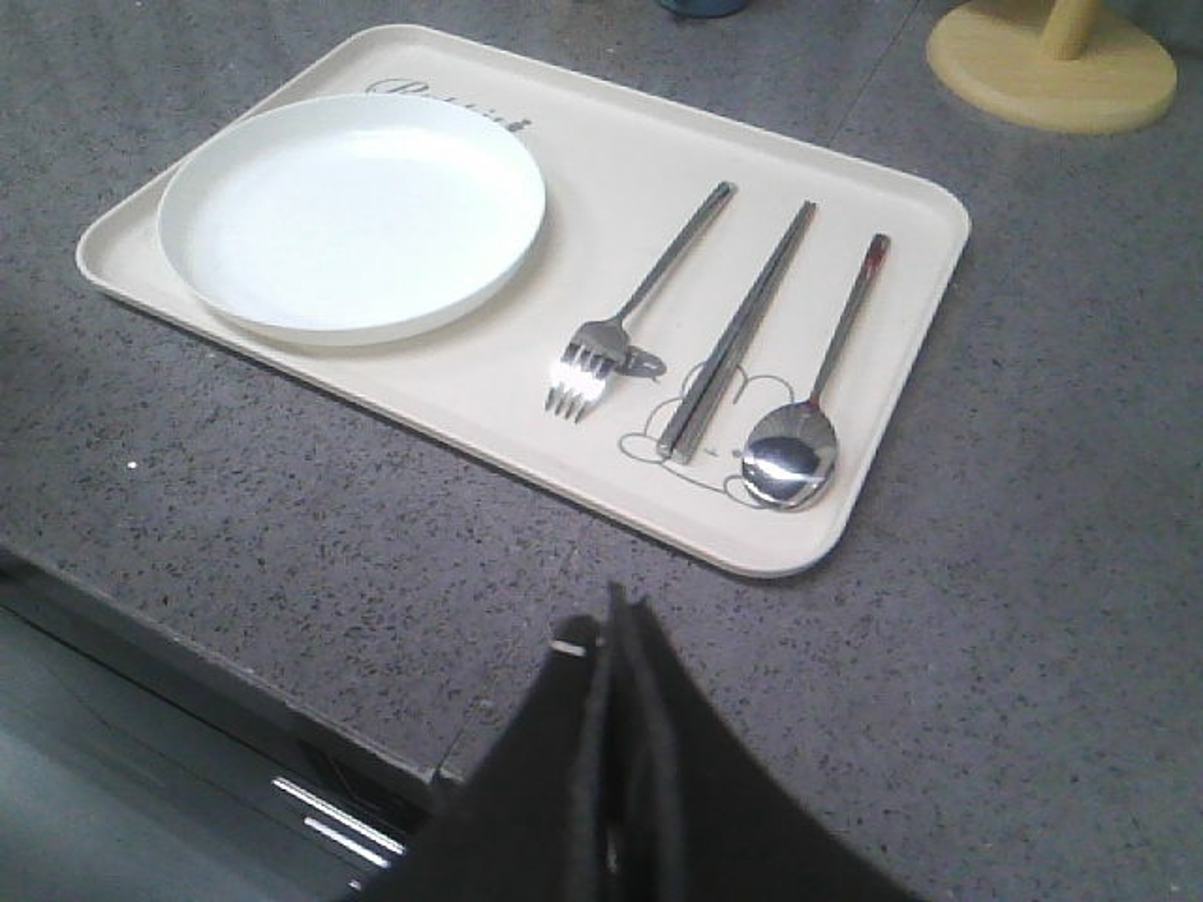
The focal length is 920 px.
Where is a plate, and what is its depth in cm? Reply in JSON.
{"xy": [348, 217], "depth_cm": 47.2}
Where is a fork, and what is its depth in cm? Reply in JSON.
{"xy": [598, 346], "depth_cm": 40.8}
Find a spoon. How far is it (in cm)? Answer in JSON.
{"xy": [792, 450], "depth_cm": 37.6}
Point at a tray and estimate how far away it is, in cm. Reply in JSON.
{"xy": [628, 158], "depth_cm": 51.4}
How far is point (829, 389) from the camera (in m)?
0.411
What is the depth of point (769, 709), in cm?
31.8
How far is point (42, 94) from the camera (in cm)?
54.7
